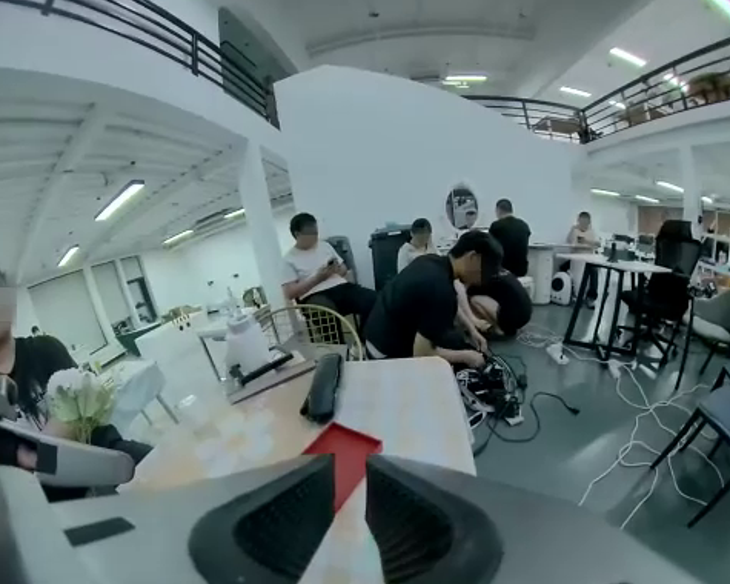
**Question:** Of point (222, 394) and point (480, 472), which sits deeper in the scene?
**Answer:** Point (480, 472).

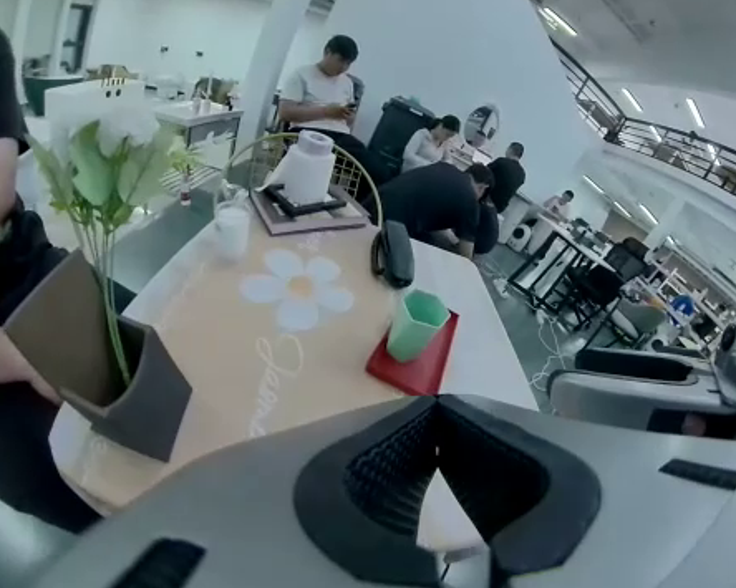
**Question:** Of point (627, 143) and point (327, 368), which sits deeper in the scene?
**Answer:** Point (627, 143).

